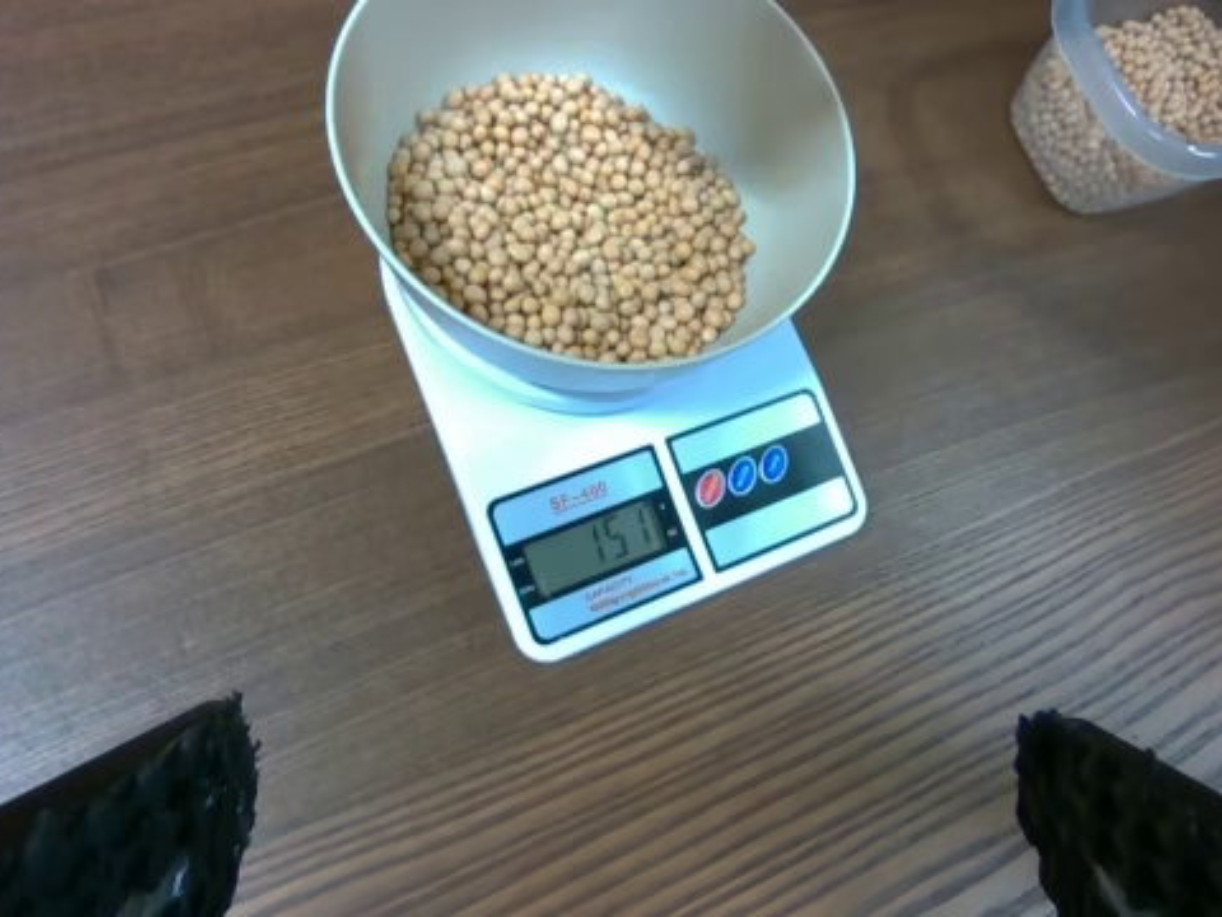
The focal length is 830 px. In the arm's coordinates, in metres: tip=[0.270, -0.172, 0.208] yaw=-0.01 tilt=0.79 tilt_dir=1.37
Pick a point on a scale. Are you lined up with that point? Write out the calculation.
Scale: pixel (645, 495)
Where the gripper would land if it went straight down: (536, 733)
Error right in the picture ≈ 0.035 m
Error up in the picture ≈ 0.086 m
Picture right, in the arm's axes = (cos(yaw), sin(yaw)) = (cos(-0.01), sin(-0.01)) = (1.000, -0.010)
Picture up, in the arm's axes = (-sin(yaw), cos(yaw)) = (0.010, 1.000)
Move = error right × picture right + error up × picture up = 0.035 × (1.000, -0.010) + 0.086 × (0.010, 1.000) = (0.036, 0.086) m
Target = tip + move = (0.270, -0.172) + (0.036, 0.086) = (0.306, -0.086) m
Distance to move = √(0.036² + 0.086²) = 0.093 m
Lined up (within 0.02 m)? 0.093 ≥ 0.02, so no
